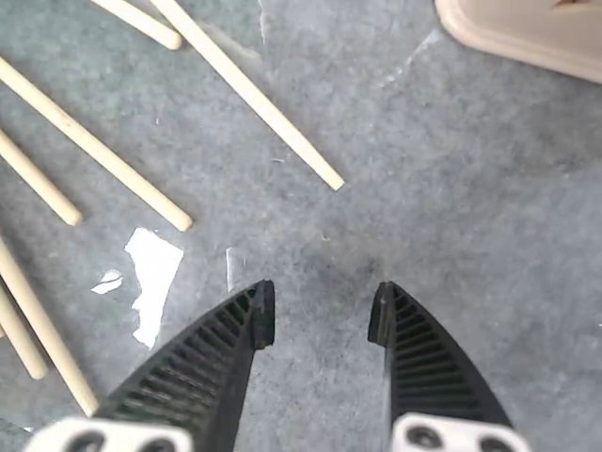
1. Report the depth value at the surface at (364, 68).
0.143 m
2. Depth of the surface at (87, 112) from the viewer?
0.149 m
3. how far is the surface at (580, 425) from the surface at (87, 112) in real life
0.208 m
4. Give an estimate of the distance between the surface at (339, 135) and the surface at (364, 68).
0.023 m
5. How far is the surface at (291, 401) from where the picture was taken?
0.159 m
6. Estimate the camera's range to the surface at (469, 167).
0.145 m
